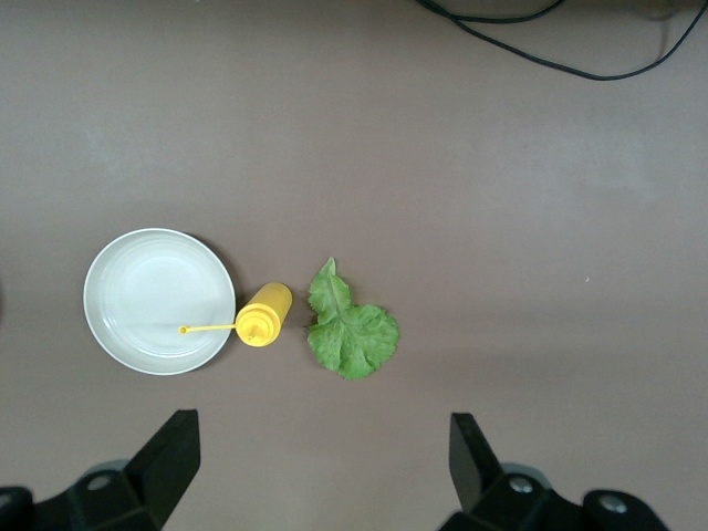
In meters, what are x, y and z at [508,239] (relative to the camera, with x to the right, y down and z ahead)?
(0.210, -0.039, 0.594)

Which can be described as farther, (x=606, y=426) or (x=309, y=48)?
(x=606, y=426)

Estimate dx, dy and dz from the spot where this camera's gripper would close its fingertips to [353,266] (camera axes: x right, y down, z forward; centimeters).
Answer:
(0.6, -6.2, 42.8)

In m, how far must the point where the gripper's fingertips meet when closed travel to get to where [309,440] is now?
0.503

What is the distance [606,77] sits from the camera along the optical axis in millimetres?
568

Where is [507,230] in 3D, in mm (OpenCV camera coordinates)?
(208, -51, 592)

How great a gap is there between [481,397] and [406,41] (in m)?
0.504

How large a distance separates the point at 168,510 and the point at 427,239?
501mm

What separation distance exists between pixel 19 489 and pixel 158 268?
19.80 inches

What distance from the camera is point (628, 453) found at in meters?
0.644

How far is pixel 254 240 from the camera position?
22.92 inches

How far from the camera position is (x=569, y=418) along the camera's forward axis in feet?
2.077

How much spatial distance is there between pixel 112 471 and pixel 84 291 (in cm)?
53.1

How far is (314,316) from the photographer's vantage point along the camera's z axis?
0.600 metres

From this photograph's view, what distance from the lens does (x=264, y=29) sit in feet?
1.789

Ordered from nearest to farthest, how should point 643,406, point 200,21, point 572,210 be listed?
1. point 200,21
2. point 572,210
3. point 643,406

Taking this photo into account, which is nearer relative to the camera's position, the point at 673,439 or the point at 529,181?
the point at 529,181

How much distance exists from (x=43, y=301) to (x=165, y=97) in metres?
0.325

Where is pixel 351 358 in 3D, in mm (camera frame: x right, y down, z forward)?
(-8, 127, 593)

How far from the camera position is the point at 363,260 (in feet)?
1.940

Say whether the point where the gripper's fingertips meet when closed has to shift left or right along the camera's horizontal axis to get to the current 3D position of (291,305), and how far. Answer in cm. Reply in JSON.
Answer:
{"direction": "left", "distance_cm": 8.0}

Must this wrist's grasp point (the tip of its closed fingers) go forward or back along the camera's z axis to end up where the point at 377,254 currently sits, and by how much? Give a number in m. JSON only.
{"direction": "forward", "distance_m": 0.427}

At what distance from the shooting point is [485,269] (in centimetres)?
59.8

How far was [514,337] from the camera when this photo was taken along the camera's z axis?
613 millimetres

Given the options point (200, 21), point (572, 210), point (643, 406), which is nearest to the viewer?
point (200, 21)

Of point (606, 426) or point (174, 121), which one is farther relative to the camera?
point (606, 426)

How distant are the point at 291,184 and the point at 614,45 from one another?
0.467 m
